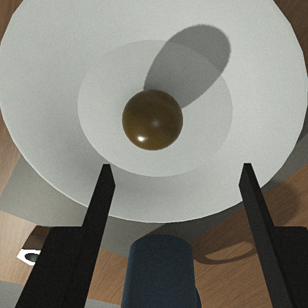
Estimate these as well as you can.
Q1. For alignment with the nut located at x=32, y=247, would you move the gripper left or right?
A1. left

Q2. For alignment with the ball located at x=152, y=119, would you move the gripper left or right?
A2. left

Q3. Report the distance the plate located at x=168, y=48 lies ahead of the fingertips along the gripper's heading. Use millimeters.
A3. around 85 mm

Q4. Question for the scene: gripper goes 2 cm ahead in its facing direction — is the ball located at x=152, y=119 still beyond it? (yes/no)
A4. yes

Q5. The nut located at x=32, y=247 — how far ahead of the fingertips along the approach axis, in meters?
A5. around 0.06 m

